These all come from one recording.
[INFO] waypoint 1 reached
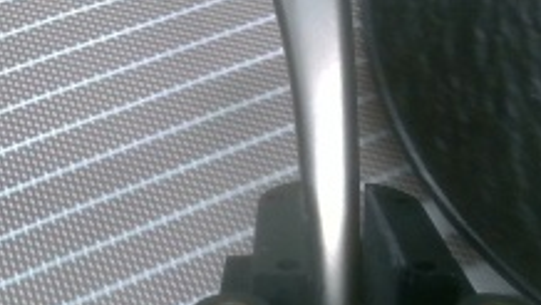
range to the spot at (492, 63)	6.4in.
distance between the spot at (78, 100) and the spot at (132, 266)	2.2in.
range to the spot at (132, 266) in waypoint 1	5.9in.
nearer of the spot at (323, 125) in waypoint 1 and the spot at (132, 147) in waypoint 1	The spot at (323, 125) in waypoint 1.
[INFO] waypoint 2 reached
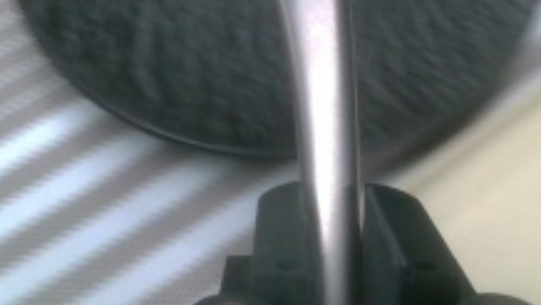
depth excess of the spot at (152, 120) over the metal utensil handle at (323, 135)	3.3in.
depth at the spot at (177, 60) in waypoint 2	7.9in.
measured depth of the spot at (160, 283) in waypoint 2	7.0in.
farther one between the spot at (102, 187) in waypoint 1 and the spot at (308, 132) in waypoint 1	The spot at (102, 187) in waypoint 1.
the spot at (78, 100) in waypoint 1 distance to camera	6.6in.
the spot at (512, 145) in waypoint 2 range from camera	7.8in.
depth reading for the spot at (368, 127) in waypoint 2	7.3in.
